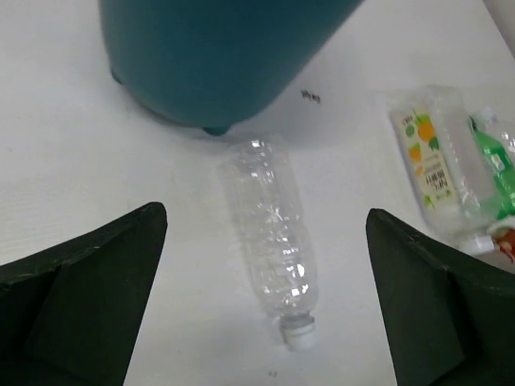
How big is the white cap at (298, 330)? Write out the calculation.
Real size ≈ 3.1 cm
Edges: (296, 318), (302, 349)
Apparent size = sqrt((302 - 296)^2 + (349 - 318)^2) = 32 px
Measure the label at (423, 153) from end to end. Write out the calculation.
Real size ≈ 14.1 cm
Edges: (408, 109), (441, 205)
Apparent size = sqrt((441 - 408)^2 + (205 - 109)^2) = 102 px
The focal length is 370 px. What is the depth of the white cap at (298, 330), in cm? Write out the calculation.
Distance from the camera = focal length * real size / apparent size = 370 * 3.1 / 32 = 35.8 cm
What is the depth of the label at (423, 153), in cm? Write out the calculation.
Distance from the camera = focal length * real size / apparent size = 370 * 14.1 / 102 = 51.1 cm
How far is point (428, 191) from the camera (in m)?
0.494
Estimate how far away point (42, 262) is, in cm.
8.5
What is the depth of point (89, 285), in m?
0.093
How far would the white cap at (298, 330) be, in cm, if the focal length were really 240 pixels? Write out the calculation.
Distance from the camera = focal length * real size / apparent size = 240 * 3.1 / 32 = 23.2 cm
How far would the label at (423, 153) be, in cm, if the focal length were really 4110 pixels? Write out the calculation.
Distance from the camera = focal length * real size / apparent size = 4110 * 14.1 / 102 = 568.1 cm
